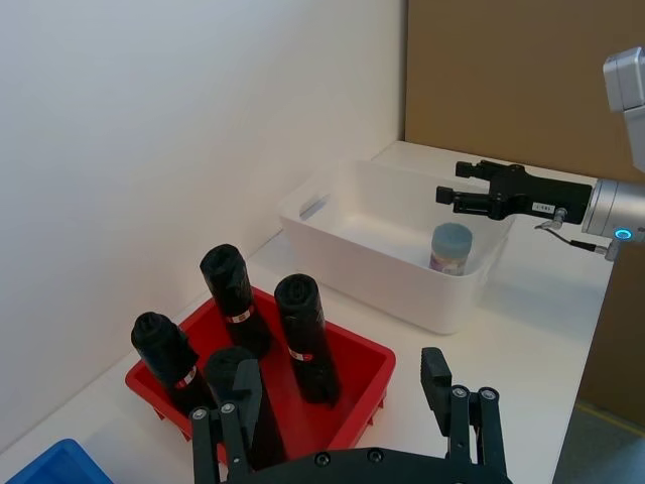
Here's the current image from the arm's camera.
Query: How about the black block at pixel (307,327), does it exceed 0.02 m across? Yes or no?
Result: Yes
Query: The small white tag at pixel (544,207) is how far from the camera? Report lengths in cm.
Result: 40.8 cm
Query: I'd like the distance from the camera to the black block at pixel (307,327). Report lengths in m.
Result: 0.368 m
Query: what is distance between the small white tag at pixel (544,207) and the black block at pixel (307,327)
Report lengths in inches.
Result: 10.7 in
